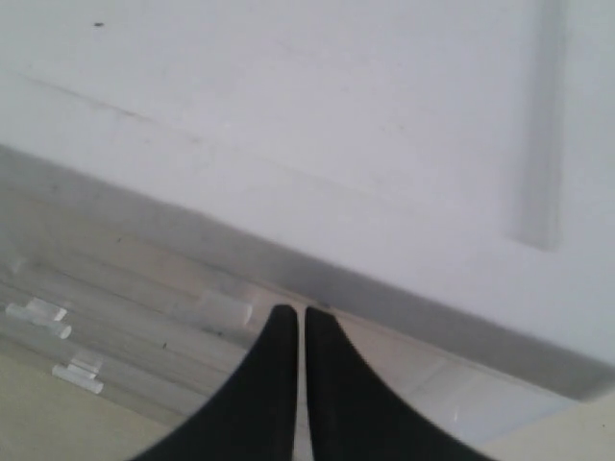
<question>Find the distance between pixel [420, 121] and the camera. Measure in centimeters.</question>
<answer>12.0</answer>
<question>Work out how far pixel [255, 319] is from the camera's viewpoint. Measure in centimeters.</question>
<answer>14.8</answer>
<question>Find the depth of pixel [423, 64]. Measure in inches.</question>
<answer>5.2</answer>
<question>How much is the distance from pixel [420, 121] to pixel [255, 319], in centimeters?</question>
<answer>7.7</answer>
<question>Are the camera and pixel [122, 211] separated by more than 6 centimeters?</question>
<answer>Yes.</answer>
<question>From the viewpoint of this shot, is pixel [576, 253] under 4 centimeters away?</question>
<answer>No.</answer>
